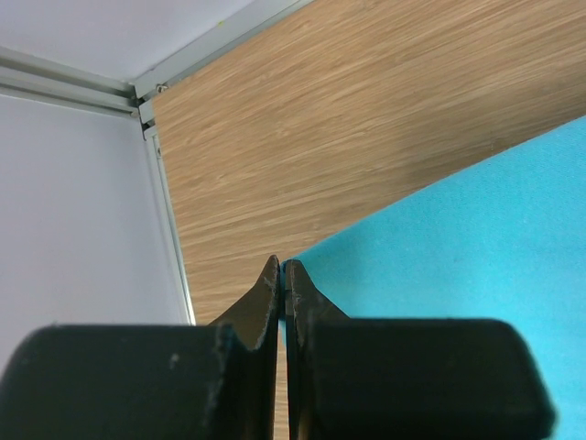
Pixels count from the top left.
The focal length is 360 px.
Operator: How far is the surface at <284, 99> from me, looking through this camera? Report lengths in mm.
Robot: The depth is 291 mm.
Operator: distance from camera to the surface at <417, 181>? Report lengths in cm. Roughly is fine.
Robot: Close to 24 cm.
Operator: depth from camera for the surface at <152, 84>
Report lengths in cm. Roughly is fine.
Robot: I'd say 39 cm.
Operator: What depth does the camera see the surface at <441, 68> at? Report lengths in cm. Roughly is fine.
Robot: About 23 cm from the camera.
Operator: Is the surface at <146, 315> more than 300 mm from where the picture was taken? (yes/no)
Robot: Yes
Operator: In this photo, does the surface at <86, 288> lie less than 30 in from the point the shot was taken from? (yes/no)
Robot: Yes
